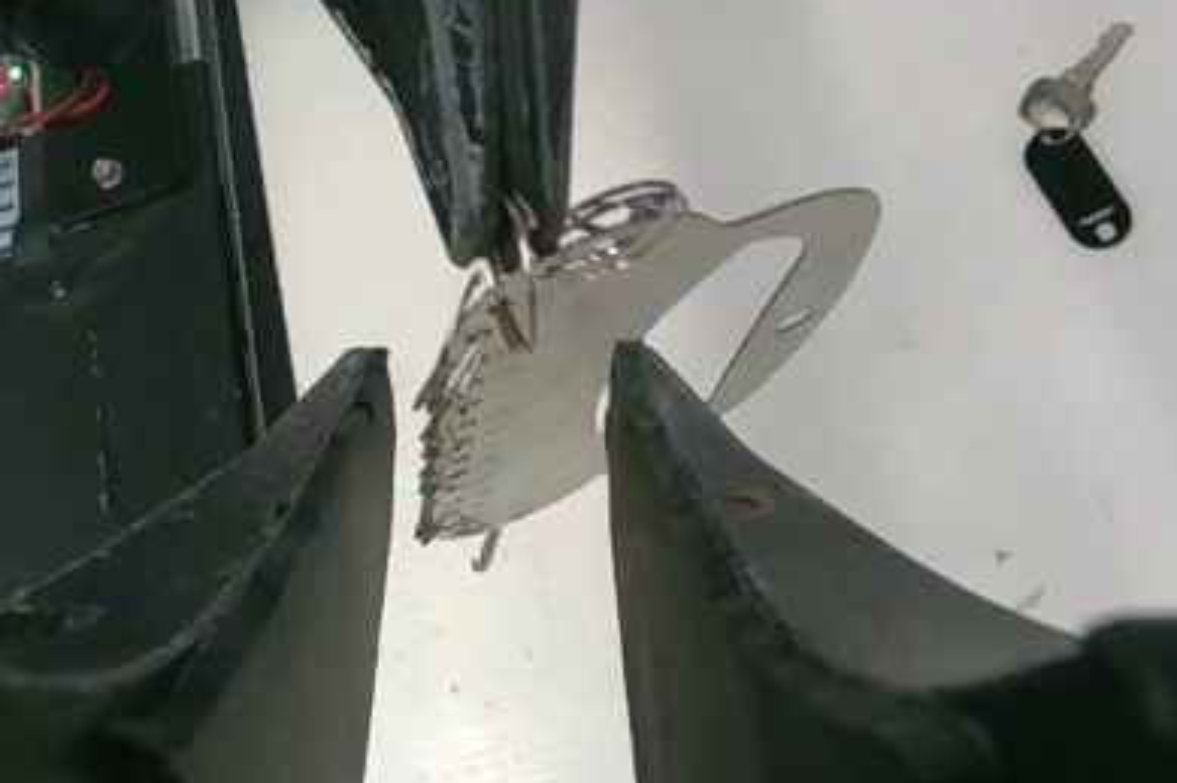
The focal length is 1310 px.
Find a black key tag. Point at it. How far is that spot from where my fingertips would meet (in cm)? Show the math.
Where the fingertips would meet: at (498, 376), depth ≈ 14.9 cm
Black key tag: at (1072, 179), depth ≈ 45.5 cm
Forward = object depth − fingertip depth = 45.5 − 14.9 = 30.6 cm
Right of the fingertips ≈ 19.8 cm
Down from the fingertips ≈ -3.2 cm
Straight-line distance = √(forward² + right² + down²) = √(30.6² + 19.8² + (-3.2)²) = 36.6 cm
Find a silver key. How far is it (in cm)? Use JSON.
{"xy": [1057, 104], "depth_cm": 46.9}
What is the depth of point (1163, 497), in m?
0.412
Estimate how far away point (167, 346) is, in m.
0.548
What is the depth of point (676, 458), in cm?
10.8
